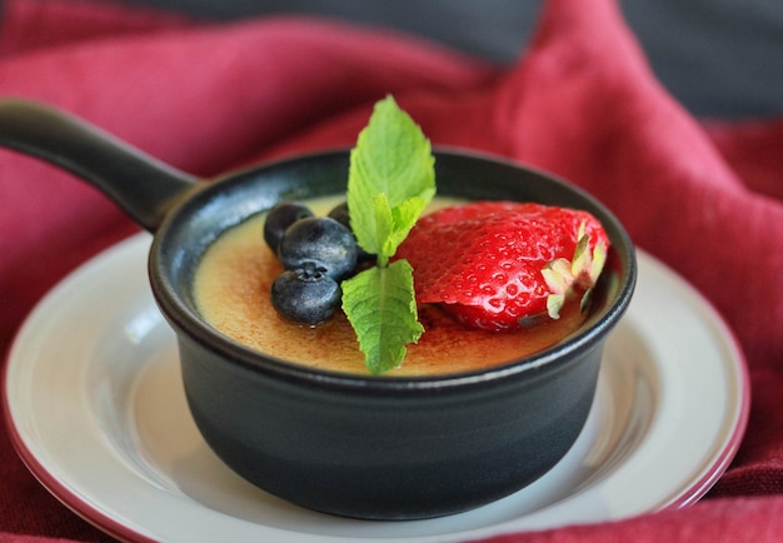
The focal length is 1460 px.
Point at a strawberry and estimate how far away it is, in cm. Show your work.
Position in the image: (503, 259)
Edges: (395, 257), (606, 252)
Span in pixels = √((606 - 395)² + (257 - 252)²) = 211 px
True span ≈ 4.7 cm
Depth = focal length × true span / span in pixels = 1460 × 4.7 / 211 = 32.5 cm
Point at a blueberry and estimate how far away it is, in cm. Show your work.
Position in the image: (319, 247)
Edges: (282, 240), (357, 253)
Span in pixels = √((357 - 282)² + (253 - 240)²) = 76 px
True span ≈ 1.7 cm
Depth = focal length × true span / span in pixels = 1460 × 1.7 / 76 = 32.7 cm
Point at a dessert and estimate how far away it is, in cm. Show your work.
Position in the image: (398, 277)
Edges: (195, 277), (601, 265)
Span in pixels = √((601 - 195)² + (277 - 265)²) = 406 px
True span ≈ 9.1 cm
Depth = focal length × true span / span in pixels = 1460 × 9.1 / 406 = 32.7 cm
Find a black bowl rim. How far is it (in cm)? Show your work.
Position in the image: (388, 383)
Edges: (163, 308), (628, 300)
Span in pixels = √((628 - 163)² + (308 - 300)²) = 465 px
True span ≈ 9.4 cm
Depth = focal length × true span / span in pixels = 1460 × 9.4 / 465 = 29.5 cm
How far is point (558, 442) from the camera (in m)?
0.322
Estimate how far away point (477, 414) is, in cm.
29.7
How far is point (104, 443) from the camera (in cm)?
33.3
